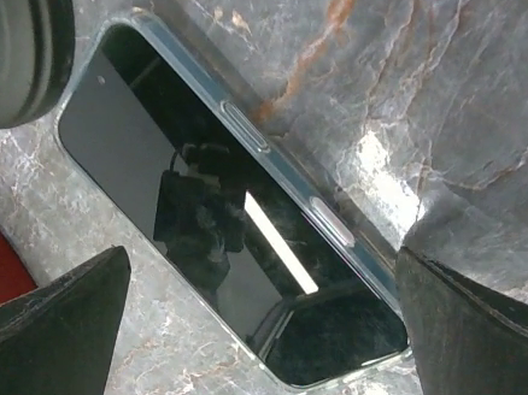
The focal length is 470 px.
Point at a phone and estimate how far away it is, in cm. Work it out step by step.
Position in the image: (156, 131)
Endpoints: (91, 61), (369, 364)
Size in pixels = √((369 - 91)² + (364 - 61)²) = 411 px
Real size ≈ 14.7 cm
Distance = focal length × real size / size in pixels = 470 × 14.7 / 411 = 16.8 cm
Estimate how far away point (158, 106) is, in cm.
15.9
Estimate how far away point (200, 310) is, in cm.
21.4
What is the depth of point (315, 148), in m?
0.15
